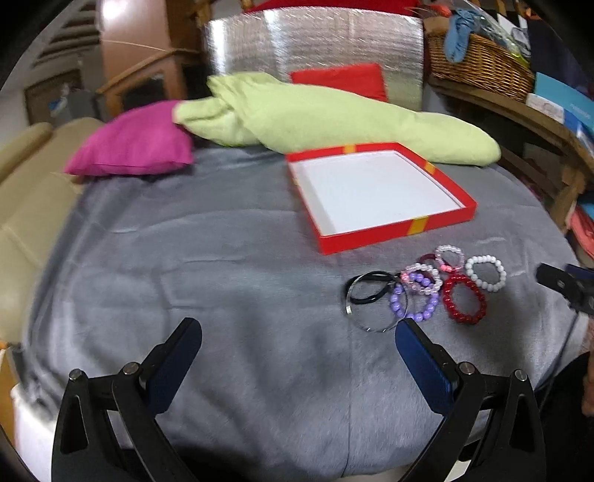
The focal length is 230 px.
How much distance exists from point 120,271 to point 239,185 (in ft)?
0.923

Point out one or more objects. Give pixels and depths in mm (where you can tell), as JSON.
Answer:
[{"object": "light green quilt", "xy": [333, 119], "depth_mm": 436}, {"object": "wicker basket", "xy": [478, 63]}, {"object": "black bangle", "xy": [367, 299]}, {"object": "shallow red box", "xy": [393, 230], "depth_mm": 283}, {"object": "purple bracelet", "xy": [395, 300]}, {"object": "magenta pillow", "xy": [133, 148], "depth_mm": 421}]

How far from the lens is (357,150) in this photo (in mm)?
470

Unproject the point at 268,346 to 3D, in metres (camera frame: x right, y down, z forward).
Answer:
(-0.027, 0.090, 0.209)

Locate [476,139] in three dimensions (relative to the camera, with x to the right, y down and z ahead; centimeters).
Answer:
(51.4, -32.9, 43.4)

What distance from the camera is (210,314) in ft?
0.760

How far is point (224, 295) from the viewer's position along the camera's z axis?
249 mm

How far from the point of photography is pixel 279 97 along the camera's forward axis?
0.431 m

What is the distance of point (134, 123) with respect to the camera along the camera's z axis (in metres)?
0.411

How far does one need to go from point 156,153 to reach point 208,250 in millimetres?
362

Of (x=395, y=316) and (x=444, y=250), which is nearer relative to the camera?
(x=395, y=316)

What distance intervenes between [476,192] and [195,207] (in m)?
0.645

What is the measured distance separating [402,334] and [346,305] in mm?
135

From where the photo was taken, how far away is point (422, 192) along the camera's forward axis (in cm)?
38.1

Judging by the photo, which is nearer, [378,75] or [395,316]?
[395,316]

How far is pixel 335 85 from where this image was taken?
2.548 feet

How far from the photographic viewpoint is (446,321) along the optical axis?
0.211 m

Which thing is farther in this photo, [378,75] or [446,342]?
[378,75]
